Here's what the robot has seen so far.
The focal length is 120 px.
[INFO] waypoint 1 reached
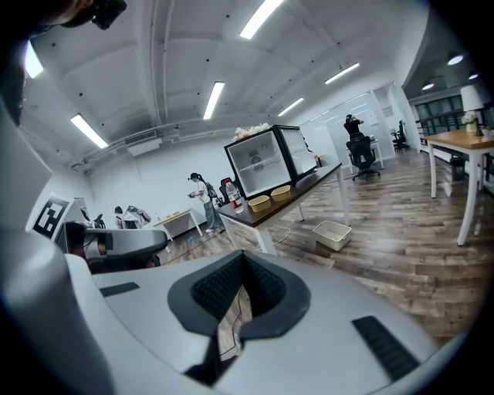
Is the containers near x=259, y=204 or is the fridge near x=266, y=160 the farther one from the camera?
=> The fridge is farther.
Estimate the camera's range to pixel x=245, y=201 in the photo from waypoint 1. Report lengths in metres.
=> It's about 1.02 metres away.
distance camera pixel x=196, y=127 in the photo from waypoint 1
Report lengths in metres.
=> I'd say 3.59 metres.
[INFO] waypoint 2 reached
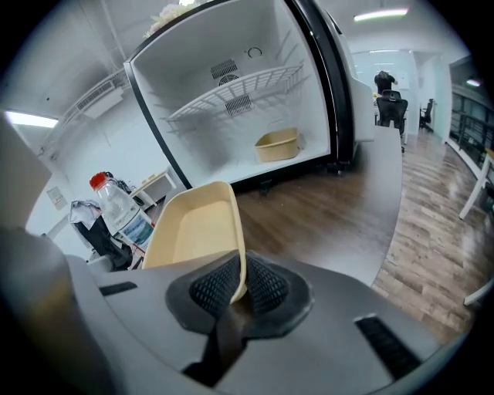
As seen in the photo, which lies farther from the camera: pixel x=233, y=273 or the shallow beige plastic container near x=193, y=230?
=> Probably the shallow beige plastic container near x=193, y=230.
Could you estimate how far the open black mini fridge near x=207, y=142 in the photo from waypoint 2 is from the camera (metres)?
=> Looks like 0.43 metres.
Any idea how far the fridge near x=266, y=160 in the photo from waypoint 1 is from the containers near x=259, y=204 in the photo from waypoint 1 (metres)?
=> Looks like 0.61 metres.
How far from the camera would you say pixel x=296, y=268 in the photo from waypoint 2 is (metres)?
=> I'd estimate 0.07 metres.
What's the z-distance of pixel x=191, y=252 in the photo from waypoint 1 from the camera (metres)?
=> It's 2.13 metres away.
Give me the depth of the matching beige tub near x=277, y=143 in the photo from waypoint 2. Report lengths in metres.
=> Roughly 0.25 metres.
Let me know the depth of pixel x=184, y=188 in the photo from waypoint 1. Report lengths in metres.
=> Pixel x=184, y=188 in the photo from waypoint 1 sits about 3.52 metres away.
